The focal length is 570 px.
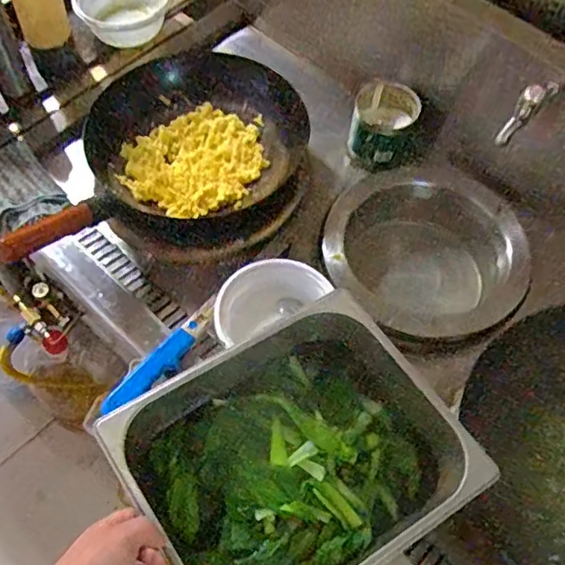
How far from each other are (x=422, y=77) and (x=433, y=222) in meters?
0.227

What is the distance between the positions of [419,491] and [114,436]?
0.334 metres

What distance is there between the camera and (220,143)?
99.0 cm

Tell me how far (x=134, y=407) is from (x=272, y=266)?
1.078 ft

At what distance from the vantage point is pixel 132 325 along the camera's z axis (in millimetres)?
786

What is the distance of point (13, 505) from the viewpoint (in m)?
1.390

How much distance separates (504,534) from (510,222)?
1.471 feet

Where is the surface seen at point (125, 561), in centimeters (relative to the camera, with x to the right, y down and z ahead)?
(-12.9, 22.8, 42.7)

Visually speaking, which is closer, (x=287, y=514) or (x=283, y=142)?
(x=287, y=514)

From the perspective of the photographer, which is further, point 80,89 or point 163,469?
point 80,89

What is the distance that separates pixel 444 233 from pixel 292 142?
0.908 feet

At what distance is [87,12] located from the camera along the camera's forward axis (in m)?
1.027

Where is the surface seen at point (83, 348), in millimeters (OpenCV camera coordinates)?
(-455, 153, 1255)

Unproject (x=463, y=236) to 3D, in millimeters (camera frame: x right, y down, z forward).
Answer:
(278, -64, 932)

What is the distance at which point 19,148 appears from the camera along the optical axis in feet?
3.217

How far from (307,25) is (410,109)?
0.289m

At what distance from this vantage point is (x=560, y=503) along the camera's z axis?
0.674m

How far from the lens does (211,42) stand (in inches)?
44.27

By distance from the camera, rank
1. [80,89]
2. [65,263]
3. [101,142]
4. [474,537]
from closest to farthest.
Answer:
[474,537], [65,263], [101,142], [80,89]

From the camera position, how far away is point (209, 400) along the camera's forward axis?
0.620 meters

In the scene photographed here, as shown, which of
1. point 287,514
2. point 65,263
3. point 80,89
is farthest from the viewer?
point 80,89

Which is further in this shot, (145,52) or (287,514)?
(145,52)

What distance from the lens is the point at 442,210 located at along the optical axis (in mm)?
931
